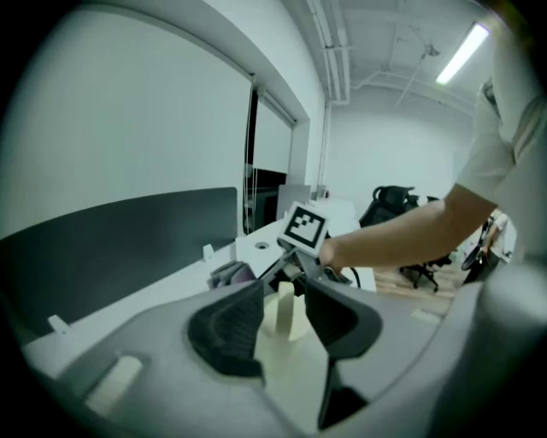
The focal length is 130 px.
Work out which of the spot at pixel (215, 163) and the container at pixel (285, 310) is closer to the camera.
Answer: The container at pixel (285, 310).
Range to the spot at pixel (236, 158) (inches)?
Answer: About 27.7 in.
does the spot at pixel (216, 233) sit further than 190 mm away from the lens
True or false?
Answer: True.
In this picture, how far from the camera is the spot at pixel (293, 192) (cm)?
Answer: About 103.9 cm.
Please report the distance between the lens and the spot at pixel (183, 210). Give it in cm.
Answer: About 32.4 cm.
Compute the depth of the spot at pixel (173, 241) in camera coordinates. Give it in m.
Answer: About 0.313 m.
